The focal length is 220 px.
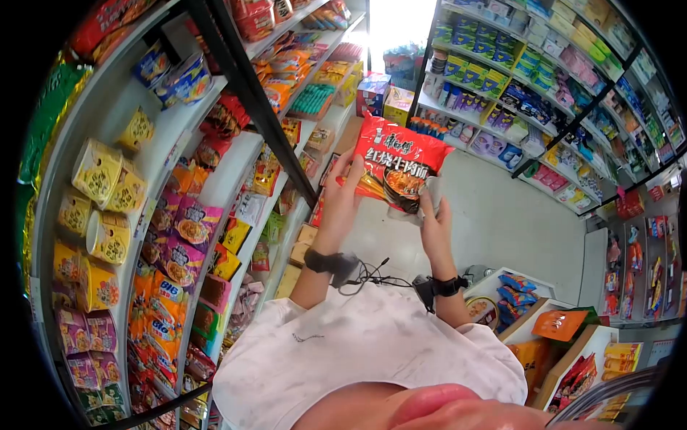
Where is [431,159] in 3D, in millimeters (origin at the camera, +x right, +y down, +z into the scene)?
(149, -95, 351)

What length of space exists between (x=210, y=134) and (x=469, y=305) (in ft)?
4.597

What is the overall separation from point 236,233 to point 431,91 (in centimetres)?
165.0

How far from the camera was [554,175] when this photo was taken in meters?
1.379

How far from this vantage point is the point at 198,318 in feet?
2.651

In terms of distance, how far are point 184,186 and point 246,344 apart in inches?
24.51

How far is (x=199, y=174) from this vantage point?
66.5 cm

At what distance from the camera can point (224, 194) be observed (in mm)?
671

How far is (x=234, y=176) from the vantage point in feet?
2.257

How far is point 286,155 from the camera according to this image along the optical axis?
0.866 m

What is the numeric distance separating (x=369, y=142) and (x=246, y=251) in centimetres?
80.0

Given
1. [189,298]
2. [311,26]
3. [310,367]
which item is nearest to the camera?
[310,367]

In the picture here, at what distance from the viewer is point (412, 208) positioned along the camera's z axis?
379 mm

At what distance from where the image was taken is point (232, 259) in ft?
3.005

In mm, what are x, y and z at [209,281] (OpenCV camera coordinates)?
(-616, 295, 850)

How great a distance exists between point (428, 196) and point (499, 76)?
130.5 centimetres

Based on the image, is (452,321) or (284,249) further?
(284,249)

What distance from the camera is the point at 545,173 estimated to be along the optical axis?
1.411 m

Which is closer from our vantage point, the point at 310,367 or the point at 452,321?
the point at 310,367

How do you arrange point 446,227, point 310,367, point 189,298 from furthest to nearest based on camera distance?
point 189,298, point 446,227, point 310,367

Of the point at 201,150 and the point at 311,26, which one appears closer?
the point at 201,150

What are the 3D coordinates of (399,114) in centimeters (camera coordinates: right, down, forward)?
(43.7, -80.9, 161.9)

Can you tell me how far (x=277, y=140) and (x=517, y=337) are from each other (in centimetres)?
123.1
